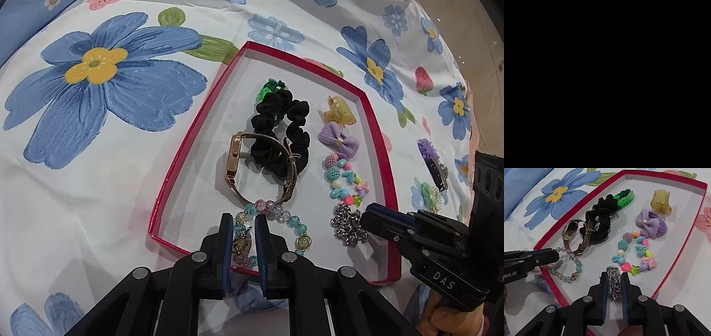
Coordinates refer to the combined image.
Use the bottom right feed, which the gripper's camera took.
What's the depth to the spot at pixel column 520, row 203? Report lengths in centimetres. -> ~41.4cm.
What's the depth to the spot at pixel column 603, row 295? Report lengths in centimetres. -> ~8.9cm.
What's the depth to the spot at pixel column 683, row 267? Report lengths in centimetres. -> ~12.3cm.
What's the depth to the spot at pixel column 570, row 280? Report lengths in centimetres. -> ~16.8cm.
What's the depth to the spot at pixel column 571, row 300? Report lengths in centimetres. -> ~15.0cm.
